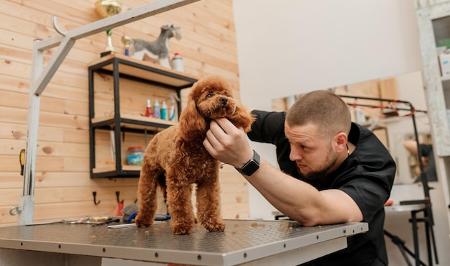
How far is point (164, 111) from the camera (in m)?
2.805
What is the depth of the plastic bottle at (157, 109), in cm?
277.0
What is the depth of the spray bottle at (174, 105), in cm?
299.0
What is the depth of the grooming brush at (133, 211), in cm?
154.8
